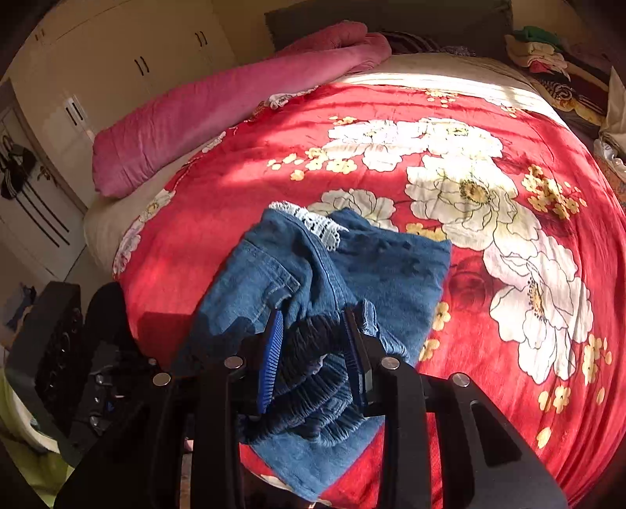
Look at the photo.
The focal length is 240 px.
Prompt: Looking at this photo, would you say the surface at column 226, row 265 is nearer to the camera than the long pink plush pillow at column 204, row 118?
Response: yes

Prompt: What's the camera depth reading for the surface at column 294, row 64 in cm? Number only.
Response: 61.9

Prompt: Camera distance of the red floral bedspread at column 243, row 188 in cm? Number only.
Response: 34.9

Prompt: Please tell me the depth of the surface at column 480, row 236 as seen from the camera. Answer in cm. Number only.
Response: 18.5

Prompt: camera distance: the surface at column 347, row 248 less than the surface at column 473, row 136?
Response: yes

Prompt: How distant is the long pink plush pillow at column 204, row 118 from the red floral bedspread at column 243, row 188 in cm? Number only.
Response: 43.4

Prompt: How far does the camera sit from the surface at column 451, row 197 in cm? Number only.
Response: 22.9

